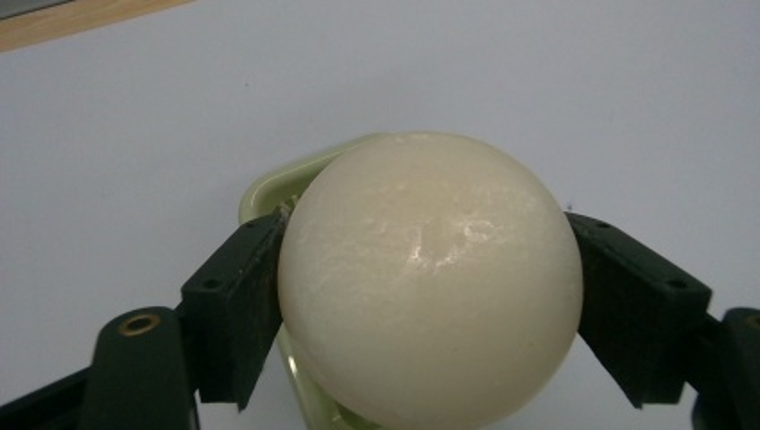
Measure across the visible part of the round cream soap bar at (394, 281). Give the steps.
Actual size ≈ 6.2 cm
Endpoints: (280, 281), (581, 281)
Size in the image = 581 - 280 = 301 px
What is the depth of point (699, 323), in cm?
6.6
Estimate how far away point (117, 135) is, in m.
0.220
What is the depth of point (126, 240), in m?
0.193
